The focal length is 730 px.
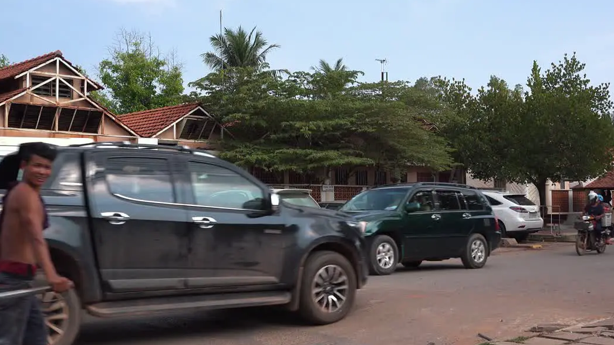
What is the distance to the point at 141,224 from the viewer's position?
6.86 meters

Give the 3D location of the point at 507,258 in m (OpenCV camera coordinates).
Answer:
(5.08, 2.18, 18.59)

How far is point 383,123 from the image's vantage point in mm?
29862

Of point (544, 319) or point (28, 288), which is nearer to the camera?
point (28, 288)

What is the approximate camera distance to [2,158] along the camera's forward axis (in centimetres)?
751

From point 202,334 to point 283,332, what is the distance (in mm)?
870

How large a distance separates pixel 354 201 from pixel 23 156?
10449 mm

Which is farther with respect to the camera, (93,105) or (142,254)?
(93,105)

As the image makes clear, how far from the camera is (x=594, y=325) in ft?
25.3

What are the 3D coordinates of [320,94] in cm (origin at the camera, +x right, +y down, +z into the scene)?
(55, -327, 3077)

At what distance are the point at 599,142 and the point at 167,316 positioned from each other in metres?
24.1

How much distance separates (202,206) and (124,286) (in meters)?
1.15

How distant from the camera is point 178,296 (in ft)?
23.3

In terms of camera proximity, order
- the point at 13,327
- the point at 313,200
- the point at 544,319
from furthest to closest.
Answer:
the point at 313,200 → the point at 544,319 → the point at 13,327

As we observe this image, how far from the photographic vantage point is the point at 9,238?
181 inches

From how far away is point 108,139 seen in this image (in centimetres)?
2815

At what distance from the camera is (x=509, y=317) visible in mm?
8616

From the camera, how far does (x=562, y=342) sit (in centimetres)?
681

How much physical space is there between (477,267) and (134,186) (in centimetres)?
965

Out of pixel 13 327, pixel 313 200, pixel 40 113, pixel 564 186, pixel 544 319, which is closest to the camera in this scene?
pixel 13 327

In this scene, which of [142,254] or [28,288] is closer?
[28,288]

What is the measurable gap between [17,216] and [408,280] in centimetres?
903

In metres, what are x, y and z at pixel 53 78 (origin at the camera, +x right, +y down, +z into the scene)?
(-9.48, -3.51, 27.23)
